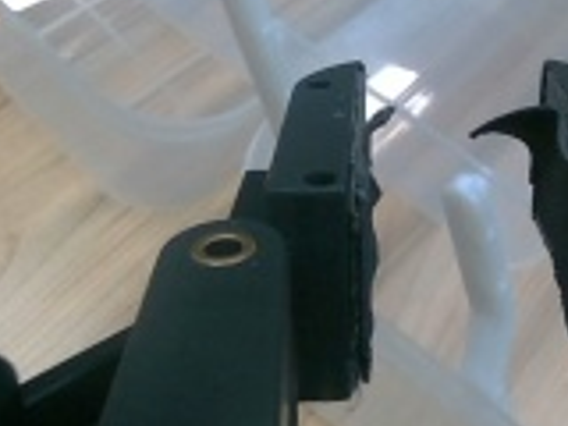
> how far past the spot at pixel 321,157 is the spot at pixel 470,214, depth-wise
Options: 0.067 metres | 0.020 metres | 0.037 metres | 0.011 metres
0.067 metres
> Is distance camera to the spot at pixel 481,197 smaller than 0.081 metres?
Options: No | Yes
No
> Let me know the depth of the spot at pixel 473,204.
Options: 0.051 metres | 0.154 metres | 0.089 metres
0.154 metres
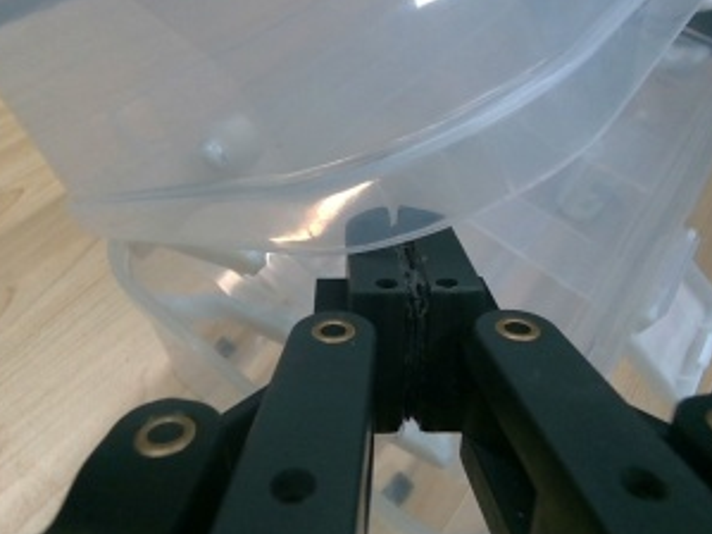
> how far past the spot at pixel 510,387 is the spot at pixel 444,401, depth-wise
Answer in m.
0.023 metres
> Is distance camera to the spot at pixel 436,349 smaller than 0.06 metres?
Options: No | Yes
No
> Let me know the depth of the spot at pixel 20,368.
Options: 0.090 metres | 0.466 metres | 0.270 metres | 0.156 metres
0.270 metres
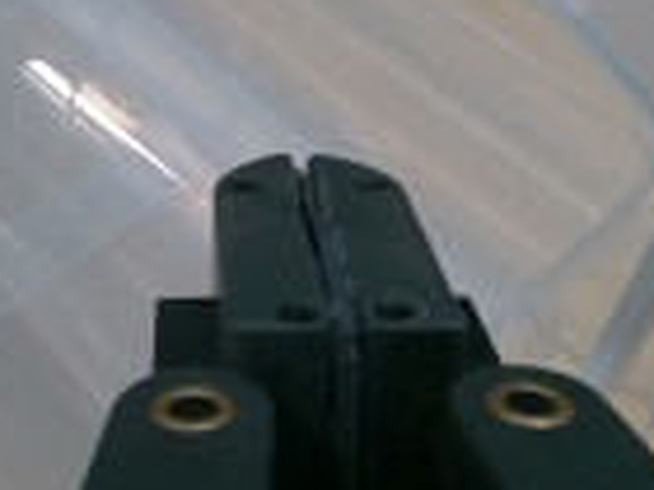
> Is distance camera to the spot at pixel 483,459 smaller than 0.04 metres?
Options: Yes | No
No
> Let me know the depth of the spot at pixel 422,347.
Options: 0.081 metres | 0.036 metres | 0.054 metres
0.081 metres
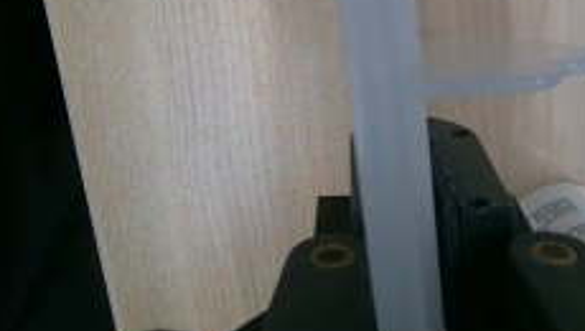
> Is distance camera to the spot at pixel 576,306 smaller than 0.074 metres?
Options: No | Yes
Yes
> Let me know the depth of the spot at pixel 242,42.
Options: 0.297 metres | 0.611 metres | 0.145 metres | 0.070 metres
0.145 metres
